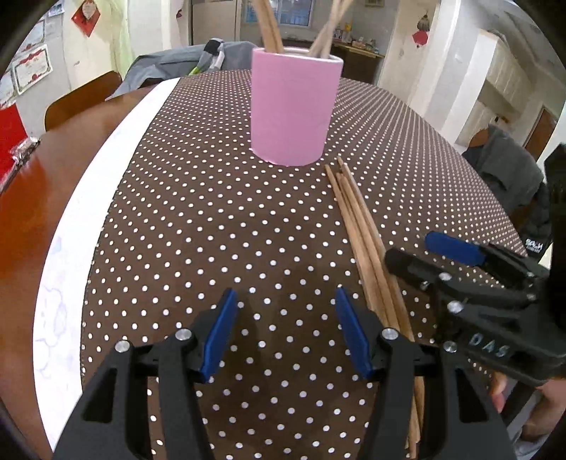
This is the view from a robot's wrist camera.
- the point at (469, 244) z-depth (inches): 5.0
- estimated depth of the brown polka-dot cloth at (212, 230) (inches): 6.0
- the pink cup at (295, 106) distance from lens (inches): 6.0
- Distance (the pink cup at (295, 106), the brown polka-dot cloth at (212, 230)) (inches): 4.6
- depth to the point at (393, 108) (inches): 15.3
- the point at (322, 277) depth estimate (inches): 5.5
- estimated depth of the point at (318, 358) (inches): 4.3
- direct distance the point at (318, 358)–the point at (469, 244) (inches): 5.7
